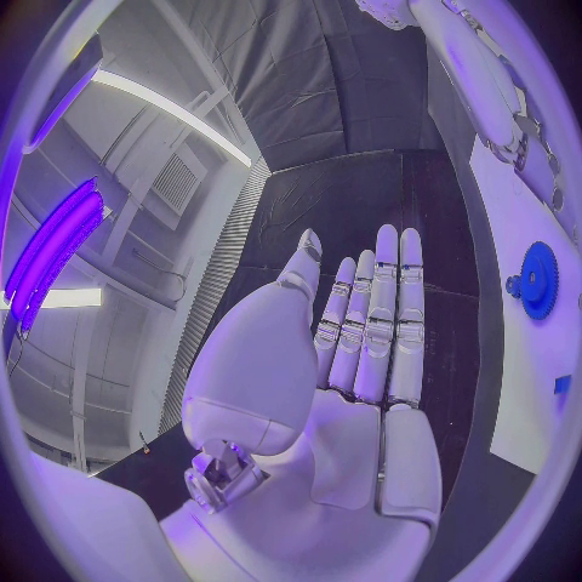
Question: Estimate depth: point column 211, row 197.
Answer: 6 ft.

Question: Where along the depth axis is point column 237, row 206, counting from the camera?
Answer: 5 ft.

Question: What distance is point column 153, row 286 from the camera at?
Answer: 5 ft.

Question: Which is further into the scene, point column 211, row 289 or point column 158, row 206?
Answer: Point column 158, row 206.

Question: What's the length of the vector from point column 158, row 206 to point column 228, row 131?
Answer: 5 ft.

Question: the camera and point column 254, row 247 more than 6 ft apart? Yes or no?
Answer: No.

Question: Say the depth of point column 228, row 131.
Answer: 7 ft.

